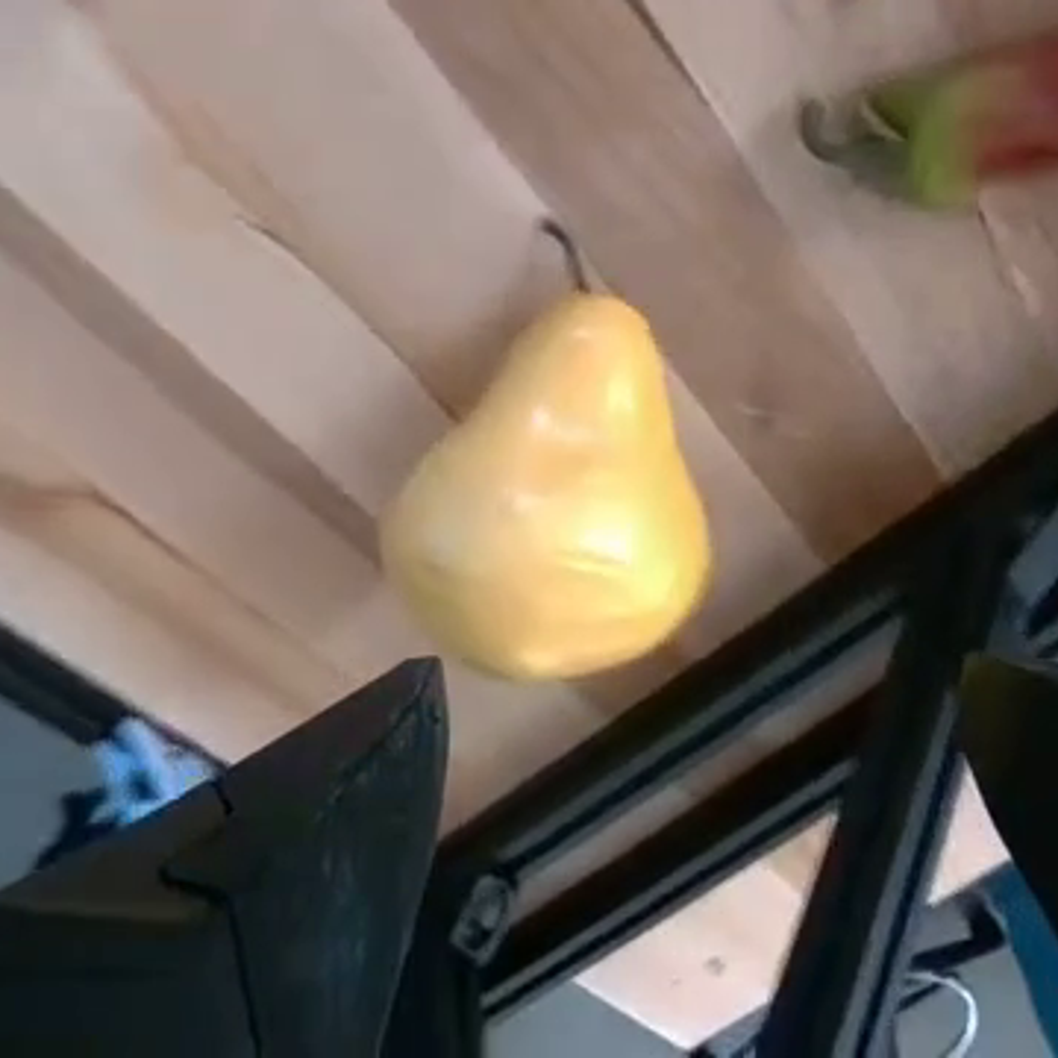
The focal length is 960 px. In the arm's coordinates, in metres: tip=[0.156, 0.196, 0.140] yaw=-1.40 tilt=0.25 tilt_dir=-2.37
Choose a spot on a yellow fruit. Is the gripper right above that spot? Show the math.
Yellow fruit: at (548, 559)
Where the gripper would land: (584, 301)
Gap right in the picture: about -0.013 m
Gap up in the picture: about -0.045 m
Picture right, in the arm's axes = (cos(yaw), sin(yaw)) = (cos(-1.40), sin(-1.40)) = (0.170, -0.985)
Picture up, in the arm's axes = (-sin(yaw), cos(yaw)) = (0.985, 0.170)
Move = gap right * picture right + gap up * picture up = -0.013 * (0.170, -0.985) + (-0.045) * (0.985, 0.170) = (-0.047, 0.005) m
Goal = tip + move = (0.156, 0.196) + (-0.047, 0.005) = (0.109, 0.201) m
Distance to move = sqrt((-0.047)^2 + 0.005^2) = 0.047 m
Lined up (within 0.02 m)? 0.047 >= 0.02, so no
